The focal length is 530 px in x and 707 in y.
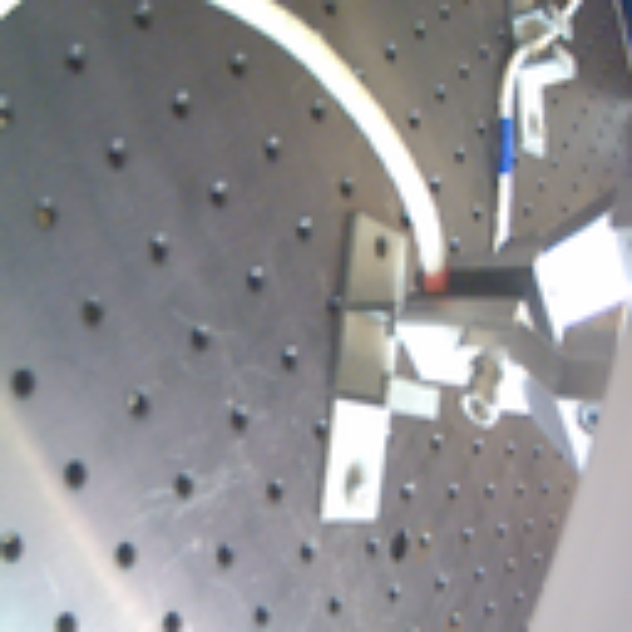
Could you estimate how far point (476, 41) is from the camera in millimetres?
264

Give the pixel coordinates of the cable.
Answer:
(372, 135)

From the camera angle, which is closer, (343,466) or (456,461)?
(343,466)

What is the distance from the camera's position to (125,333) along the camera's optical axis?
0.148m

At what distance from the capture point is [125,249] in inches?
5.83

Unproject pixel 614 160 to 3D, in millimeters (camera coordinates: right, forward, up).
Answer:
(260, 398, 103)

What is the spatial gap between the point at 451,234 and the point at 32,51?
0.188 metres

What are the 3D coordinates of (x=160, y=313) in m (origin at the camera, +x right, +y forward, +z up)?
(-0.046, 0.155, 0.002)

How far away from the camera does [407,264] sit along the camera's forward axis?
0.735ft

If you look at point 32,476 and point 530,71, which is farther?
point 530,71

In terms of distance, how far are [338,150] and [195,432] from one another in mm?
97

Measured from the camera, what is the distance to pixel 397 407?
178 mm

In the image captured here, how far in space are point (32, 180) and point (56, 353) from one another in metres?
0.037

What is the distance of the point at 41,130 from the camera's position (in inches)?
5.20

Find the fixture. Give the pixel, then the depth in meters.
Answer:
(372, 333), 0.206 meters

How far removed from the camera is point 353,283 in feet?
0.656

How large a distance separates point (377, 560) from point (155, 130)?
0.502ft

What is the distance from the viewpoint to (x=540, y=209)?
0.998 ft

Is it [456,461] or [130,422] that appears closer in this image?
[130,422]
